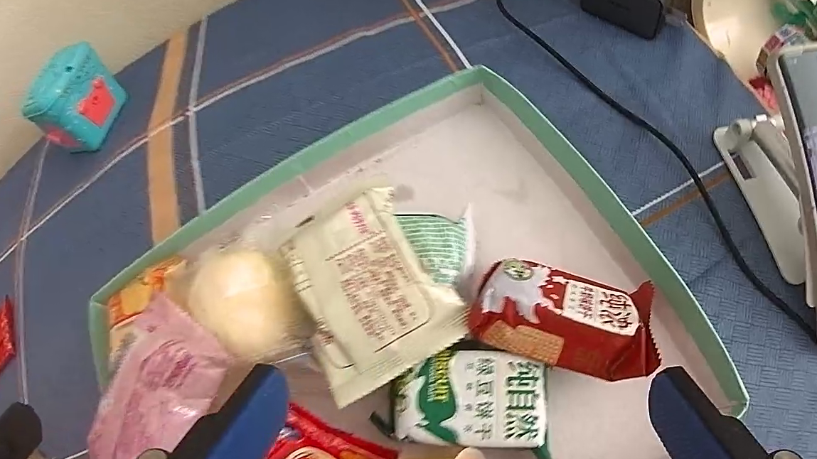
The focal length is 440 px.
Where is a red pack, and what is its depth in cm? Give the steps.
Position in the image: (537, 311)
Endpoints: (474, 303), (651, 335)
Apparent size = sqrt((651 - 474)^2 + (335 - 303)^2) = 180 px
True size ≈ 7.1 cm
Depth = focal length * true size / apparent size = 440 * 7.1 / 180 = 17.4 cm
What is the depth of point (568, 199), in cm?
23.0
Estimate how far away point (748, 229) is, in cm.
21.8
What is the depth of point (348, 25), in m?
0.31
